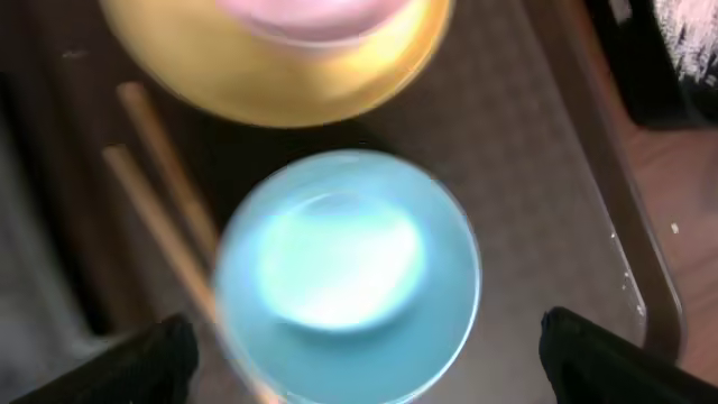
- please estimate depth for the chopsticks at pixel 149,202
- approximately 197mm
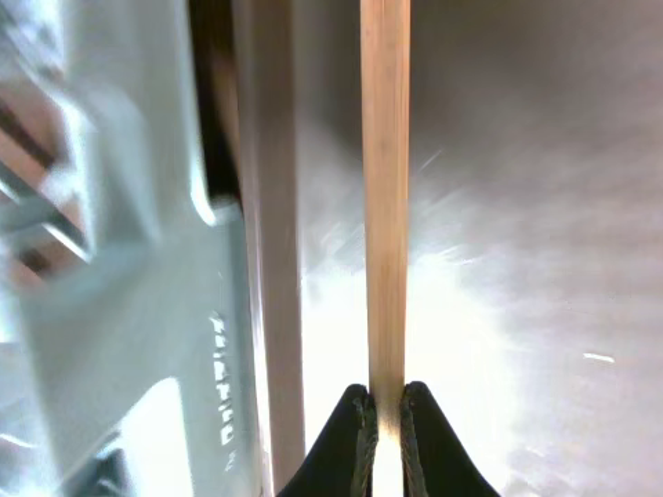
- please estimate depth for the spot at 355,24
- approximately 137mm
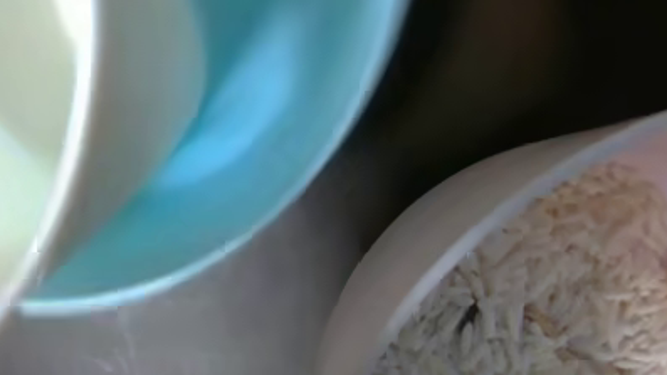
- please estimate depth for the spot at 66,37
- approximately 129mm
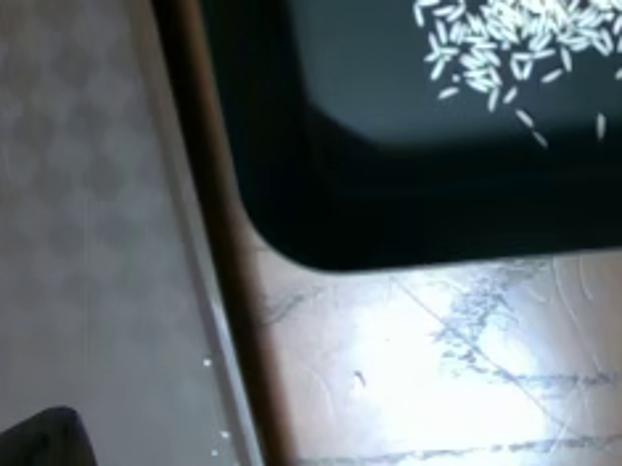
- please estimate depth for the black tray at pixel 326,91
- approximately 255mm
